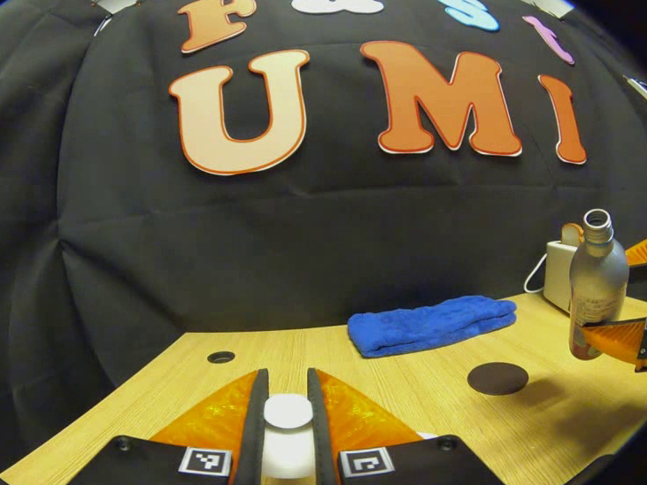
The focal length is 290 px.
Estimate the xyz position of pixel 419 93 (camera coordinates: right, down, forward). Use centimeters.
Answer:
(22.3, -36.8, 51.6)

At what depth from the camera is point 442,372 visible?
37.4 centimetres

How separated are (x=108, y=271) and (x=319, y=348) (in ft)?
1.69

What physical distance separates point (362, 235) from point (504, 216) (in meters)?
0.35

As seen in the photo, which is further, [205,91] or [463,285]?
[463,285]

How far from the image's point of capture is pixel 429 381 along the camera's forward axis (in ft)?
1.17

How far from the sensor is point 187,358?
460mm

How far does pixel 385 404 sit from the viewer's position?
314 mm

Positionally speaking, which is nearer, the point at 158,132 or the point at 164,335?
the point at 158,132

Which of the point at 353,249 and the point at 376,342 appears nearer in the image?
the point at 376,342

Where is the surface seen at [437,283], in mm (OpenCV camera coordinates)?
(262, 102, 603)

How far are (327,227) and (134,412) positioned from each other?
0.51m

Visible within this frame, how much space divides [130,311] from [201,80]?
636mm

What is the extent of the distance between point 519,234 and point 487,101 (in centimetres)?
35.7

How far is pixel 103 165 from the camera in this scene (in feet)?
1.55

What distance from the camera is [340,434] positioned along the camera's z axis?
79mm

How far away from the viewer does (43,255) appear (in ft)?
1.26

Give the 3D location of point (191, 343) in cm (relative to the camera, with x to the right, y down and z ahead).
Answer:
(-28.5, 25.5, 53.7)

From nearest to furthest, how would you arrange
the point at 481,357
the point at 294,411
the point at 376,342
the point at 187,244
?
the point at 294,411
the point at 481,357
the point at 376,342
the point at 187,244

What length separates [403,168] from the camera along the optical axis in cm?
55.4

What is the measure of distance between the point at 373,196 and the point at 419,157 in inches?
5.44

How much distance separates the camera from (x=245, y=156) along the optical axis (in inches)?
21.01

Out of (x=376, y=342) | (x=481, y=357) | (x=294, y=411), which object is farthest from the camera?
(x=376, y=342)
